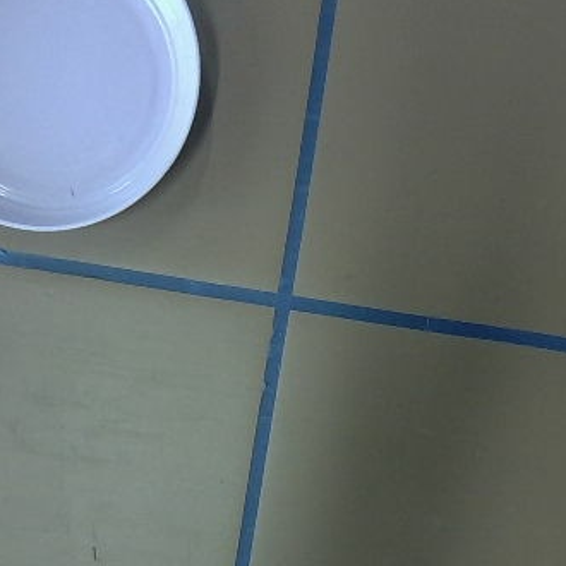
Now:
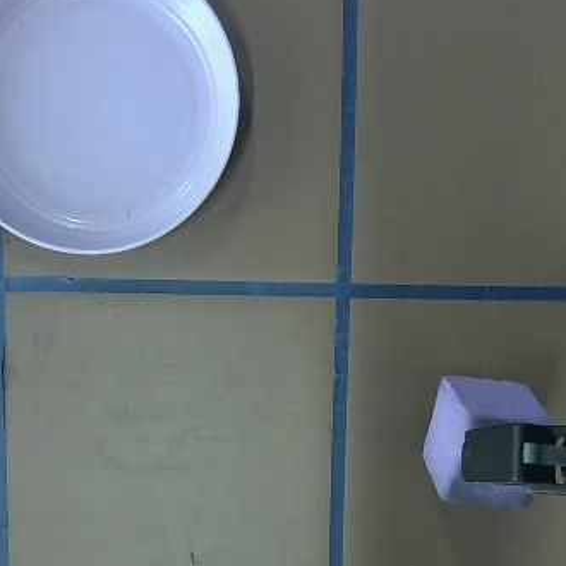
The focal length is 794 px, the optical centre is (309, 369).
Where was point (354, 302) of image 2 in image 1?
[293, 315]
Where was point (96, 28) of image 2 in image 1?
out of view
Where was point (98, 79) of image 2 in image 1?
[58, 50]
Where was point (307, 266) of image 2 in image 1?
[250, 272]
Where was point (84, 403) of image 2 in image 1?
[3, 381]
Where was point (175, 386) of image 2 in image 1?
[99, 376]
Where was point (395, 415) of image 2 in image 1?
[319, 435]
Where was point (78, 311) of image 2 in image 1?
[7, 285]
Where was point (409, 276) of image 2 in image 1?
[351, 296]
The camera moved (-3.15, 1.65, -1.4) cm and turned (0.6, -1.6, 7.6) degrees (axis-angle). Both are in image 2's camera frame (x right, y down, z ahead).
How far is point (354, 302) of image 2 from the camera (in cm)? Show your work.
In image 1: (293, 315)
Lens distortion: small
Corrected for the turn = (293, 315) rotated by (-0.6, 1.6, -7.6) degrees = (309, 324)
Disparity in x = 309 - 354 = -45 px
Pixels from centre = 309 - 309 = 0 px
Depth = (focal length × move right - pixels from centre × move ahead) / disparity = (794 × (-3.15) - 0 × (-1.4)) / (-45) = (-2501.1 - 0) / (-45) = -2501.1 / (-45) = 55.6 cm
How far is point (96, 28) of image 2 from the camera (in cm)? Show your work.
In image 1: out of view, so can't triangulate
Estimated depth ≈ 52.9 cm
